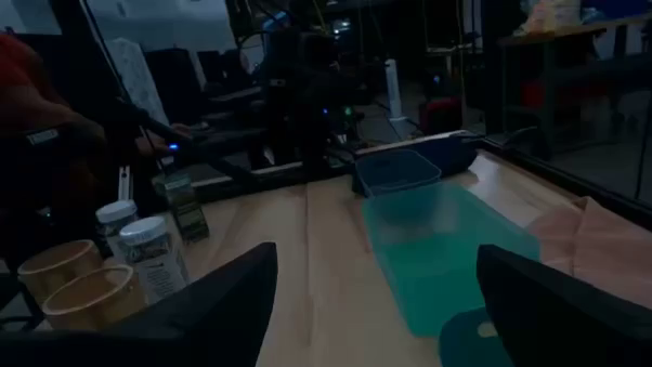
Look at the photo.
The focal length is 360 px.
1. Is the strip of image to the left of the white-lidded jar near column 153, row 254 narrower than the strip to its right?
yes
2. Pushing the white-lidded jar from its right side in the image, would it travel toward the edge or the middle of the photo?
the edge
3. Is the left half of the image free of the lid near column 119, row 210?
no
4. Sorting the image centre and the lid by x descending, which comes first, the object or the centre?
the centre
